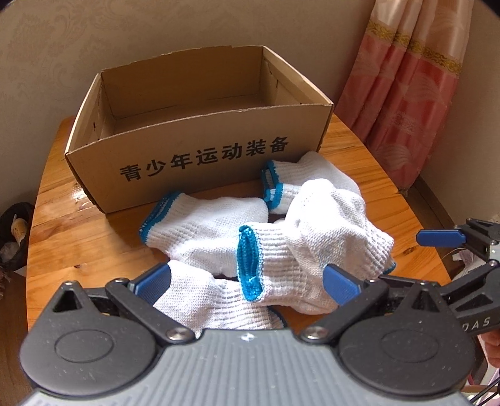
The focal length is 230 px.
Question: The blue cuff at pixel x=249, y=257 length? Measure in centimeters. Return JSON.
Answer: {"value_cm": 6.0}

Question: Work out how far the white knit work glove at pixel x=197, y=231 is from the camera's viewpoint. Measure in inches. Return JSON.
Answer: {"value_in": 8.3}

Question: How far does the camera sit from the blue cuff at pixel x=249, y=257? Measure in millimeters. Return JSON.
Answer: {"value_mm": 183}

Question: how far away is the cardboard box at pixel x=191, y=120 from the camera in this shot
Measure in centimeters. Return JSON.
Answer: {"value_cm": 20.2}

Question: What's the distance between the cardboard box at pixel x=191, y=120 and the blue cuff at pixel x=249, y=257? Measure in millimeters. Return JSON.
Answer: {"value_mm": 134}

